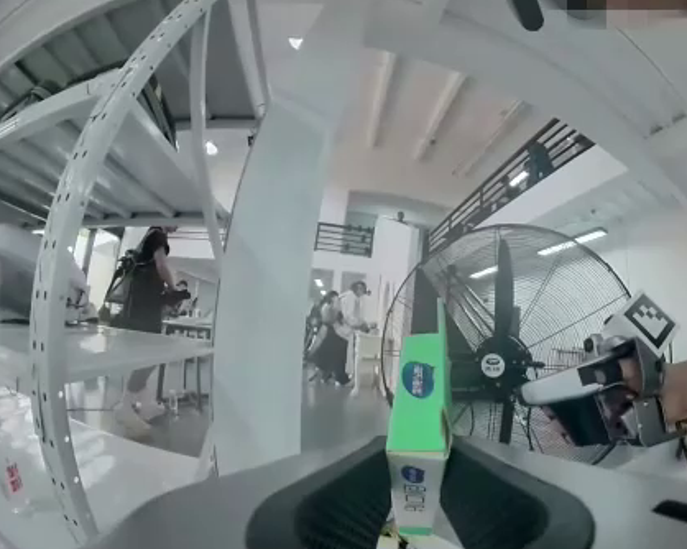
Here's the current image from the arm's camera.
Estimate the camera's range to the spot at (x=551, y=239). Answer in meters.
0.50m
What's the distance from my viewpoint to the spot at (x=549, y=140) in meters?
2.43m
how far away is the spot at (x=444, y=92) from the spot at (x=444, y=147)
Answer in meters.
1.18m
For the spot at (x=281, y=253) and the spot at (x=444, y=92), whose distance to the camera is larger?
The spot at (x=444, y=92)
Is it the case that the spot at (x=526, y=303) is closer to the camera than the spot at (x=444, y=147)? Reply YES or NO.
YES
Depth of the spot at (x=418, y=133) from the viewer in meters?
5.08m
